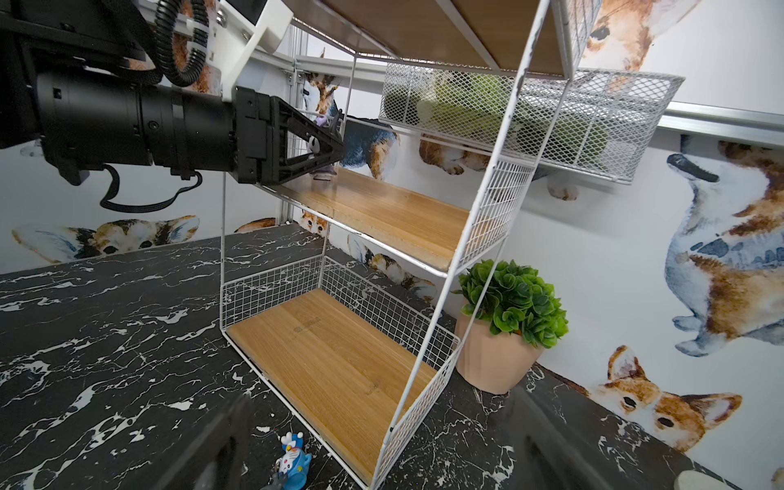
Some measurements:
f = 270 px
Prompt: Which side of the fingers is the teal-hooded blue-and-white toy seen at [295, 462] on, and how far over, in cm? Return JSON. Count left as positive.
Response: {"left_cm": 8.6}

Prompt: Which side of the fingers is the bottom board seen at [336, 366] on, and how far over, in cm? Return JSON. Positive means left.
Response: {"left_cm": 6.8}

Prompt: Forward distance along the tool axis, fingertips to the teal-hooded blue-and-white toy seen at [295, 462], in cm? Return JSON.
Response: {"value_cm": 9.2}

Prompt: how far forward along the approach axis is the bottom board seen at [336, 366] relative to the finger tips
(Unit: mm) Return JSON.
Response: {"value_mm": 225}

